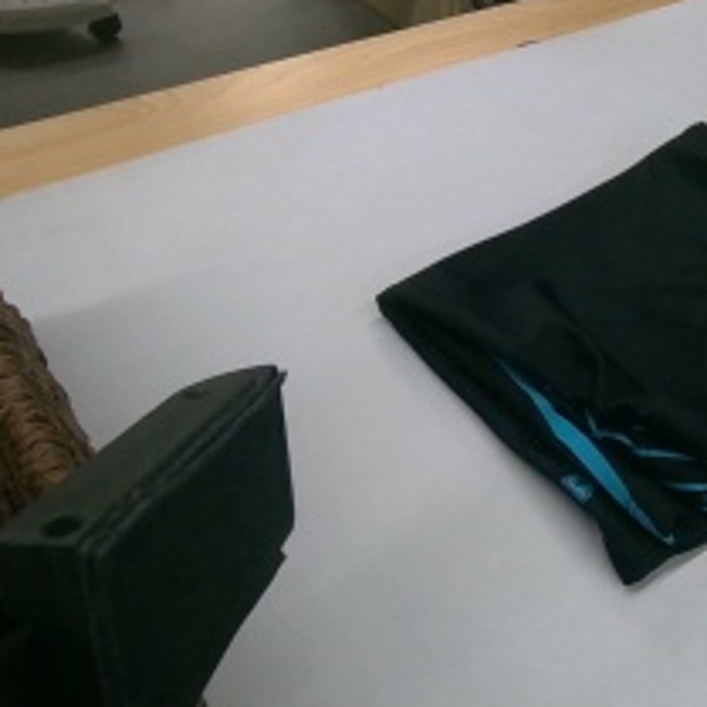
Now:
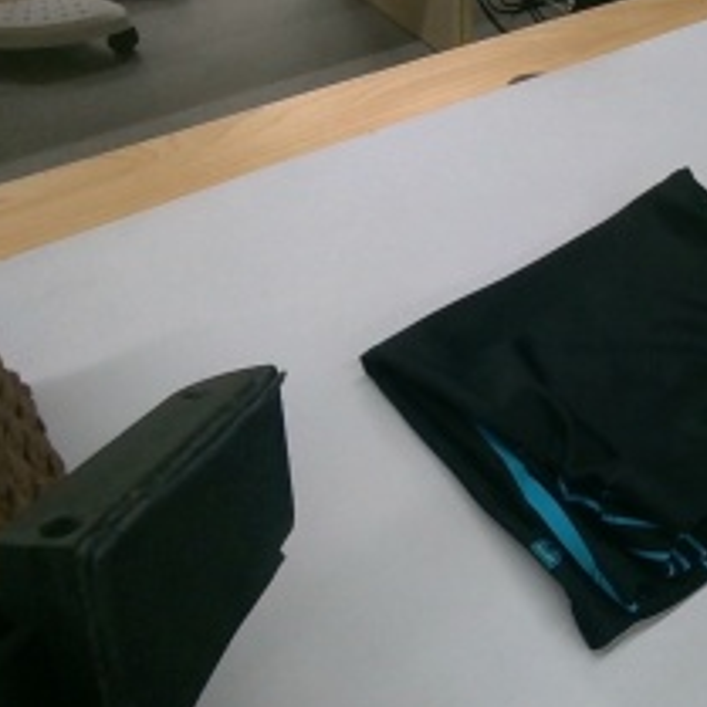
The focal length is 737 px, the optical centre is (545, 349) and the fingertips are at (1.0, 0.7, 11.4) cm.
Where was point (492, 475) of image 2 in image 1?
[518, 411]
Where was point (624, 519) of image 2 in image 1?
[657, 452]
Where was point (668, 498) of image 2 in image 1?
[702, 430]
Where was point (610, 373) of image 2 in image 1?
[636, 314]
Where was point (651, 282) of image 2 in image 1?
[673, 229]
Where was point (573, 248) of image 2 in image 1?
[592, 197]
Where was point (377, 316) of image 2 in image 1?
[392, 259]
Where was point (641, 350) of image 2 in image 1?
[665, 292]
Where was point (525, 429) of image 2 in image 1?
[552, 365]
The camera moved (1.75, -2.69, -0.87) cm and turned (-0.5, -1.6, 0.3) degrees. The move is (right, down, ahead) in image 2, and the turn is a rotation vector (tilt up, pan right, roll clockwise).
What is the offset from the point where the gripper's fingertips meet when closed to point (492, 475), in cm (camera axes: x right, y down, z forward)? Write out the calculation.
Same point in image 1: (518, 411)
Lens distortion: small
Corrected for the turn = (518, 411) rotated by (0.5, 1.6, -0.3) degrees = (539, 405)
Shift in y = 405 - 475 = -70 px
Pixels from centre = 405 - 349 = 56 px
Depth = (focal length * move down - pixels from centre * move ahead) / shift = (737 * (-2.69) - 56 * (-0.87)) / (-70) = (-1982.53 - (-48.72)) / (-70) = -1933.81 / (-70) = 27.6 cm
Right of the camera = (x - centre x) * depth / focal length = (492 - 545) * 27.6 / 737 = -2.0 cm
Down from the camera = (y - centre y) * depth / focal length = (475 - 349) * 27.6 / 737 = 4.7 cm
Offset = (right, down, depth) - fingertips = (-2.0, 4.7, 27.6) - (1.0, 0.7, 11.4) = (-3.0, 4.0, 16.2) cm
If I closed now, would that point be between the fingertips? no
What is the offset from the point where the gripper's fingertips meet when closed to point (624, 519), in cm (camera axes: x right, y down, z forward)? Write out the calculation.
Same point in image 1: (657, 452)
Lens distortion: small
Corrected for the turn = (657, 452) rotated by (0.5, 1.6, -0.3) degrees = (679, 445)
Shift in y = 445 - 519 = -74 px
Pixels from centre = 445 - 349 = 96 px
Depth = (focal length * move down - pixels from centre * move ahead) / shift = (737 * (-2.69) - 96 * (-0.87)) / (-74) = (-1982.53 - (-83.52)) / (-74) = -1899.01 / (-74) = 25.7 cm
Right of the camera = (x - centre x) * depth / focal length = (624 - 545) * 25.7 / 737 = 2.8 cm
Down from the camera = (y - centre y) * depth / focal length = (519 - 349) * 25.7 / 737 = 5.9 cm
Offset = (right, down, depth) - fingertips = (2.8, 5.9, 25.7) - (1.0, 0.7, 11.4) = (1.8, 5.2, 14.3) cm
If I closed now, would that point be between the fingertips? no
